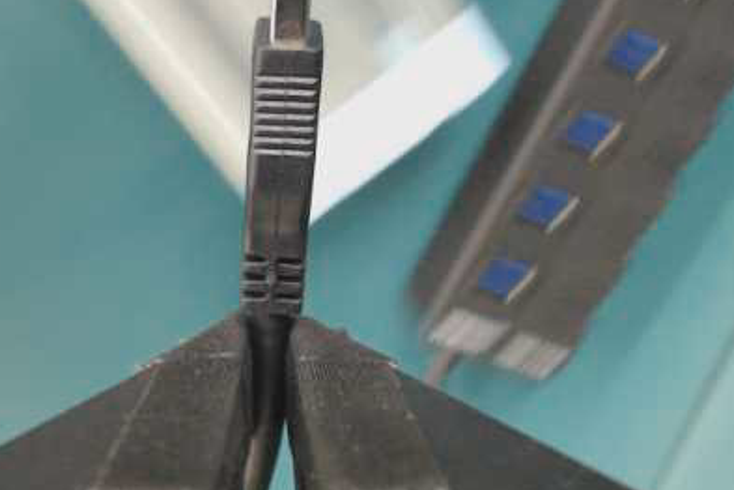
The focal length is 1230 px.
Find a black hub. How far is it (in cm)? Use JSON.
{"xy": [615, 103], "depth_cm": 28.5}
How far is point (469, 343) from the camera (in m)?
0.32
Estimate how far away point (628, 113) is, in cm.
28.7
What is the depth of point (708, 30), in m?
0.28
